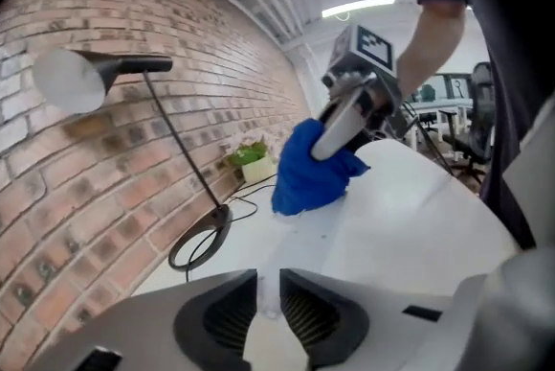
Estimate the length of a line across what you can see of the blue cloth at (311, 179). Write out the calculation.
Real size ≈ 9.5 cm
Edges: (281, 152), (334, 201)
Size in the image = sqrt((334 - 281)^2 + (201 - 152)^2) = 72 px
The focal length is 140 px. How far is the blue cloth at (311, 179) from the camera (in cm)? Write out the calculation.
Distance = focal length * real size / size in the image = 140 * 9.5 / 72 = 18.5 cm
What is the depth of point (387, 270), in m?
0.113
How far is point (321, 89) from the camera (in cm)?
246.0
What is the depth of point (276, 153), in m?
0.535
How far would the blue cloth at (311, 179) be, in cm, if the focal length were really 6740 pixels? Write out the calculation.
Distance = focal length * real size / size in the image = 6740 * 9.5 / 72 = 889.3 cm
